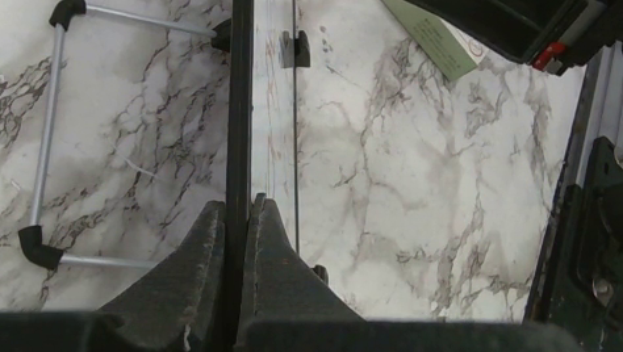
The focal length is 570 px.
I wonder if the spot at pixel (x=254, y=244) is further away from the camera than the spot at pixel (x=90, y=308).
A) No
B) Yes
A
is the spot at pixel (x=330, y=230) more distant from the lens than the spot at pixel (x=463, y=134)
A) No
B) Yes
A
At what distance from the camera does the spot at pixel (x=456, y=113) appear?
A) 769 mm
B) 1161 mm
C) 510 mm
C
